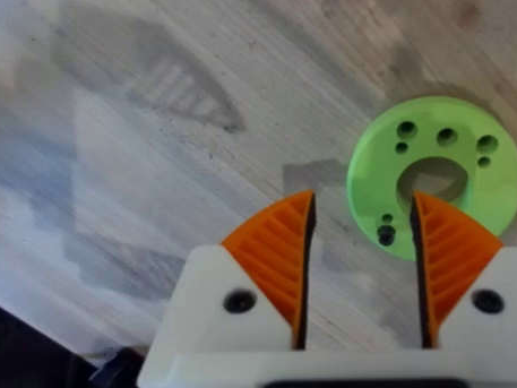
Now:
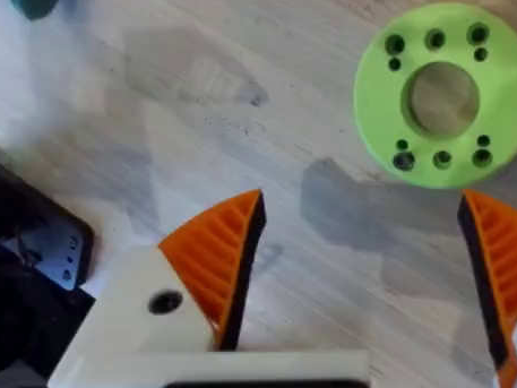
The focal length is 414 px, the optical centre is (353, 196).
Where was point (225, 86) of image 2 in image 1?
[195, 102]
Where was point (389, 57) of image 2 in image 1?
[398, 140]
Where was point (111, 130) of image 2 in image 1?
[20, 108]
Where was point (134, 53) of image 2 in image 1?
[70, 29]
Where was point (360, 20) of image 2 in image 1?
[369, 83]
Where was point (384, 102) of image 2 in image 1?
[381, 179]
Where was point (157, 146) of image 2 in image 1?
[88, 142]
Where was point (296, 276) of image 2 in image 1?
hidden
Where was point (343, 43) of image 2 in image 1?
[345, 99]
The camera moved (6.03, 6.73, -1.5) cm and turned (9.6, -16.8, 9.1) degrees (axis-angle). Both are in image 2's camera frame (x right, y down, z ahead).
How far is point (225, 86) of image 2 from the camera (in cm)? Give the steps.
Same point in image 1: (195, 102)
Lens distortion: small
With the camera's turn undone = (195, 102) rotated by (-9.6, 16.8, -9.1) degrees = (319, 191)
Disparity in y = 191 − 86 = 105 px
Pixels from centre = 191 − 196 = -5 px
Depth = (focal length × move down − pixels from centre × move ahead) / disparity = (414 × 6.73 − (-5) × (-1.5)) / 105 = (2786.22 − 7.5) / 105 = 2778.72 / 105 = 26.5 cm
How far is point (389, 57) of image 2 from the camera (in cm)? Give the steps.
Same point in image 1: (398, 140)
Lens distortion: small
With the camera's turn undone = (398, 140) rotated by (-9.6, 16.8, -9.1) degrees = (523, 191)
Disparity in x = 523 − 389 = 134 px
Pixels from centre = 523 − 353 = 170 px
Depth = (focal length × move right − pixels from centre × move ahead) / disparity = (414 × 6.03 − 170 × (-1.5)) / 134 = (2496.42 − (-255)) / 134 = 2751.42 / 134 = 20.5 cm
